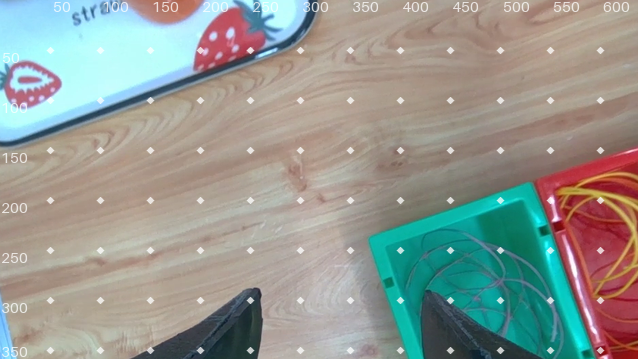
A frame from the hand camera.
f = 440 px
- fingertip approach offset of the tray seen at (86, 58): 32.5cm
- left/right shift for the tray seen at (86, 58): 24.9cm left
